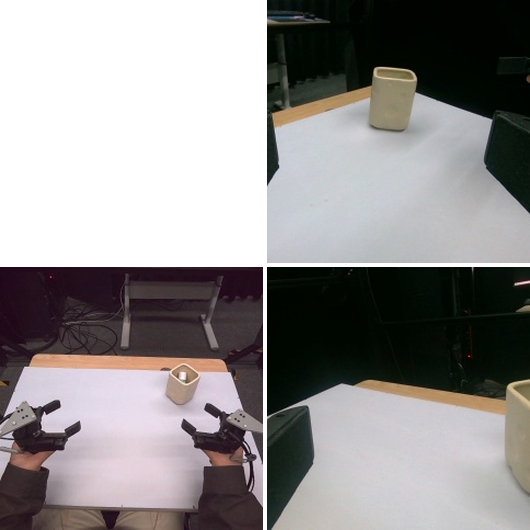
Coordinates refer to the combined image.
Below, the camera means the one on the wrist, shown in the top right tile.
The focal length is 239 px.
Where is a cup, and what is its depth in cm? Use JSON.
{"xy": [393, 98], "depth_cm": 44.2}
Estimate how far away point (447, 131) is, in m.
0.503
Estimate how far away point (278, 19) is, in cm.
131.6
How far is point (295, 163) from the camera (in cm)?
37.2
